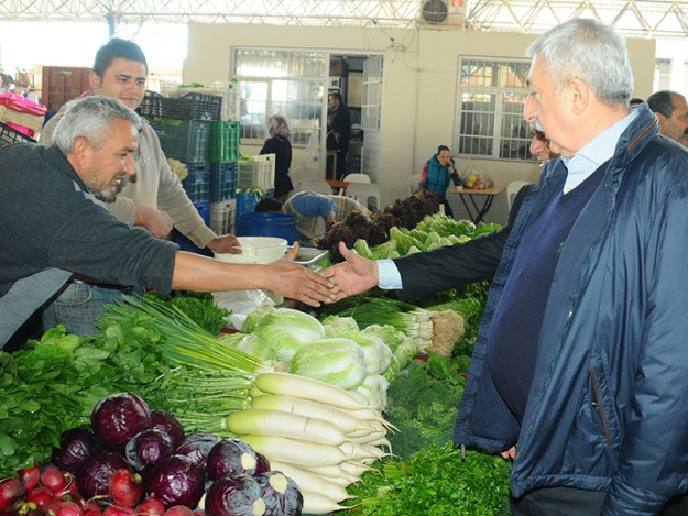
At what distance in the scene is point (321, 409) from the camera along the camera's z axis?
242cm

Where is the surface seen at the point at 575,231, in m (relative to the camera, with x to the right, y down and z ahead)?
(0.51, -0.06, 1.70)

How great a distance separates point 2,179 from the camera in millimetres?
2349

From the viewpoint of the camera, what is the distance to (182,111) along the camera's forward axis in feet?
25.5

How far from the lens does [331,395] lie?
2485 mm

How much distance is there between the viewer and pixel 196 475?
1.97 m

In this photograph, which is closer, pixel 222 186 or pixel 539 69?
pixel 539 69

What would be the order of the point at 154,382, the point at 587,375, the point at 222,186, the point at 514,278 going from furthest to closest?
the point at 222,186, the point at 154,382, the point at 514,278, the point at 587,375

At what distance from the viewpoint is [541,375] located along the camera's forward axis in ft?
5.58

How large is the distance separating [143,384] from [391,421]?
0.85m

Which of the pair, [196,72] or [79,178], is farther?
[196,72]

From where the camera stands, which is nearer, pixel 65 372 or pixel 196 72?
pixel 65 372

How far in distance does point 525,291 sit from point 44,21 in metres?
21.9

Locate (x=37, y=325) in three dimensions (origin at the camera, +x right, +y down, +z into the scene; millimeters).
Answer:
(-1509, 332, 3925)

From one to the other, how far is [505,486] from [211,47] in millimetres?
13712

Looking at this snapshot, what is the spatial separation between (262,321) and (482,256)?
0.95 metres

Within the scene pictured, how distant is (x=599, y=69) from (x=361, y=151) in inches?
589

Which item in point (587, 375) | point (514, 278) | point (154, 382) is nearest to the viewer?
point (587, 375)

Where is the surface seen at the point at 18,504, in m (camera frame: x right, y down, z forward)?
(-0.77, 0.59, 1.89)

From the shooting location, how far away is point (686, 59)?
2330 cm

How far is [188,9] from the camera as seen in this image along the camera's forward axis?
1807 cm

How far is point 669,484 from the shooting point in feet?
5.38

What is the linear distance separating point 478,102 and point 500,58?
2.88 ft
